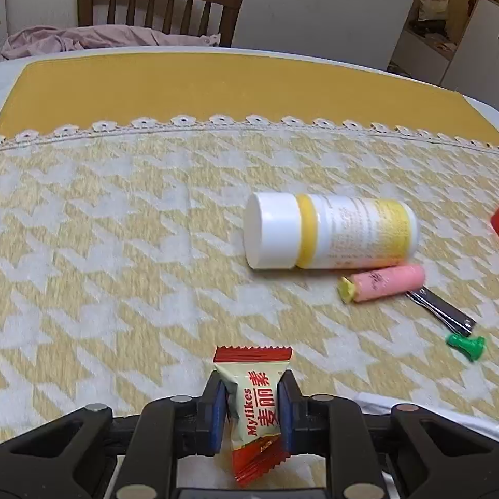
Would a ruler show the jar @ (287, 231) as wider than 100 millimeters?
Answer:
Nope
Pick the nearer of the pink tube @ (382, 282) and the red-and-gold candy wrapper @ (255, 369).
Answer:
red-and-gold candy wrapper
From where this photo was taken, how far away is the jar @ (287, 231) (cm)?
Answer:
20.7
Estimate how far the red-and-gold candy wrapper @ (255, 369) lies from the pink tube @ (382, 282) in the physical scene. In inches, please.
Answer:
4.8
